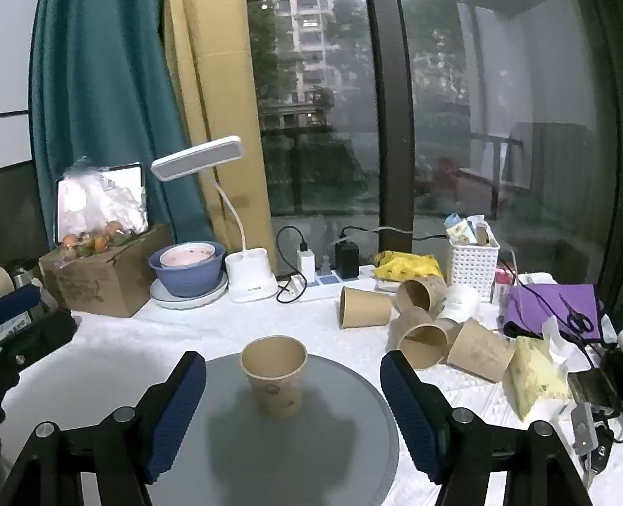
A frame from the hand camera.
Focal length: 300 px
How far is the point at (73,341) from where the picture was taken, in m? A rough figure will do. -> Roughly 0.43 metres.
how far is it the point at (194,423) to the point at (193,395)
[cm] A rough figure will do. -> Approximately 28 centimetres.
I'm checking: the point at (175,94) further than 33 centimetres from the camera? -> yep
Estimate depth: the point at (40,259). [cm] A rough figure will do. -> About 46 centimetres.
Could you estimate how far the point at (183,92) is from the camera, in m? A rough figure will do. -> It's about 0.48 metres away.
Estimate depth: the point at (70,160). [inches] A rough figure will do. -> 22 inches or so.
